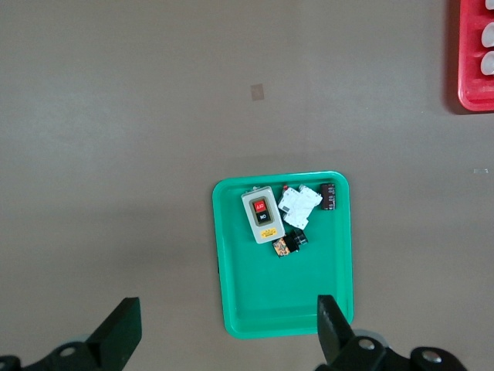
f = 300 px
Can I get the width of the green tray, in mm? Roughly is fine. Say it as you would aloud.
two hundred sixty-seven millimetres
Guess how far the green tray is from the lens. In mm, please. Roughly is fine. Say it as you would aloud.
six hundred thirty-one millimetres
